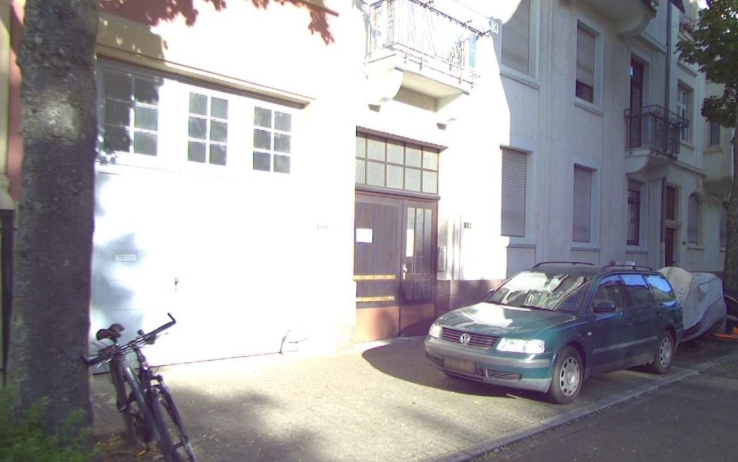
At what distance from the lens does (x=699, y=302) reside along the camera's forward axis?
9.37m

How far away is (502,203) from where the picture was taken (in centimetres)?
1211

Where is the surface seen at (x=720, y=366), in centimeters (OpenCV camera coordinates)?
(531, 196, 852)

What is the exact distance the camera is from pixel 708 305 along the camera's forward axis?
9.87 meters

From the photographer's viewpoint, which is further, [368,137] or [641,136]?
[641,136]

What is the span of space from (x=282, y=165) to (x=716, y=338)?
9.02m

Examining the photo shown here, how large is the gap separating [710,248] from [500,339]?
18.1m

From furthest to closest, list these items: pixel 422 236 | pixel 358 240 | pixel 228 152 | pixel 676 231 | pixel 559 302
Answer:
pixel 676 231, pixel 422 236, pixel 358 240, pixel 228 152, pixel 559 302

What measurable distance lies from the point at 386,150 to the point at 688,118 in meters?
11.2

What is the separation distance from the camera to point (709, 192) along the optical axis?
20.4m

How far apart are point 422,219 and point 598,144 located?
259 inches

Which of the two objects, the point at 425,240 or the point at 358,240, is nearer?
the point at 358,240

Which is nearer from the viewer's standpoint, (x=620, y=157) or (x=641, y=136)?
(x=620, y=157)

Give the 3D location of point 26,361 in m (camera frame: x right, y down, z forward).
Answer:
(-3.41, 1.26, 5.77)

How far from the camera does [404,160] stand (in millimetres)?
10250

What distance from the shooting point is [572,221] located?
1367 centimetres

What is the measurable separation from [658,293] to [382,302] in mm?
4267

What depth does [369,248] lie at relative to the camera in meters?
9.60

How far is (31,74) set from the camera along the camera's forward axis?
349 centimetres

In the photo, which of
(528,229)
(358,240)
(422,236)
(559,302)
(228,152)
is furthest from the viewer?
(528,229)

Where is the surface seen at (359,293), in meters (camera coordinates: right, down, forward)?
(-0.14, 0.99, 9.45)

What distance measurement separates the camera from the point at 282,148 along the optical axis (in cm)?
952

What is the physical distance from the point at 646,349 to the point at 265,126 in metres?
5.97
